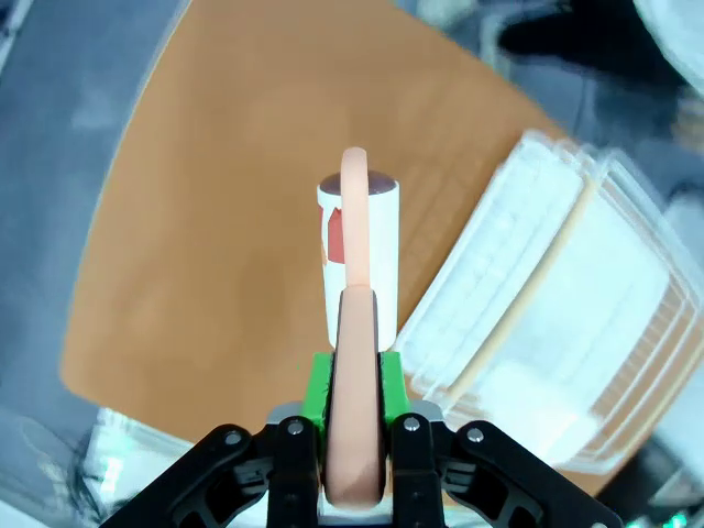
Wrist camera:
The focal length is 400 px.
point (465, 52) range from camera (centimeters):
37.6
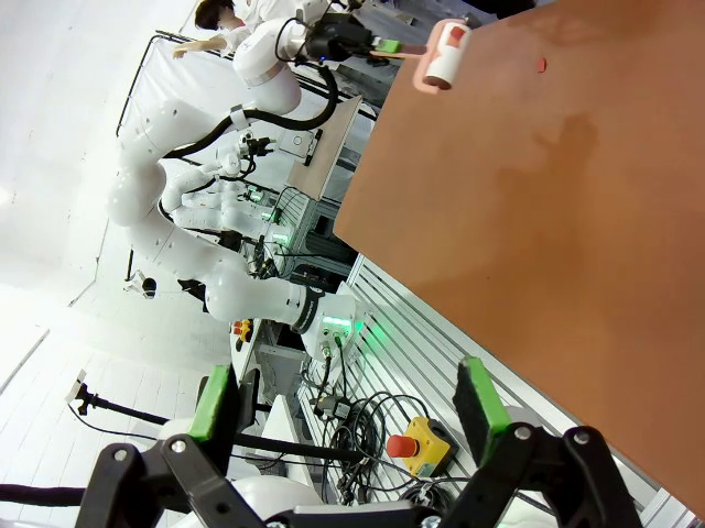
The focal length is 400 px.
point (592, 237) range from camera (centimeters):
40.4
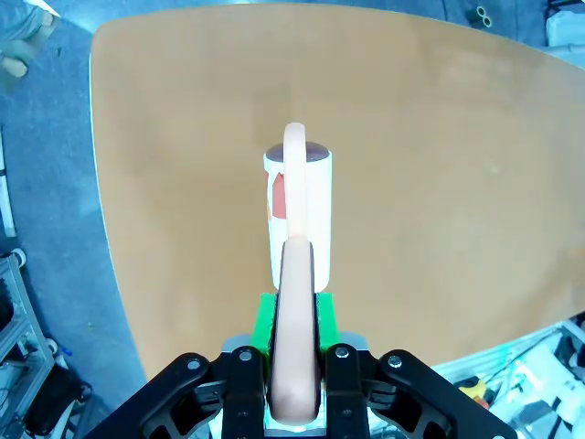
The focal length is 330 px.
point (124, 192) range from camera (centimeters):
39.5
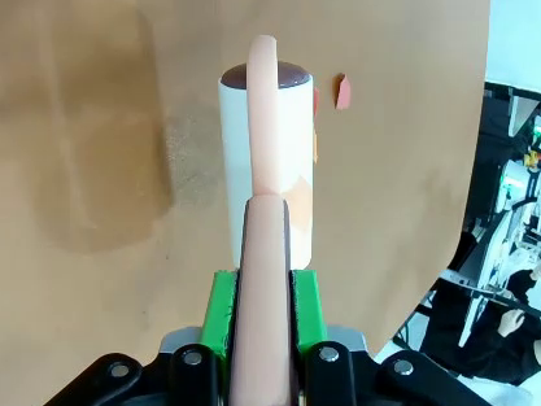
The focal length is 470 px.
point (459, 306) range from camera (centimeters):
220.6
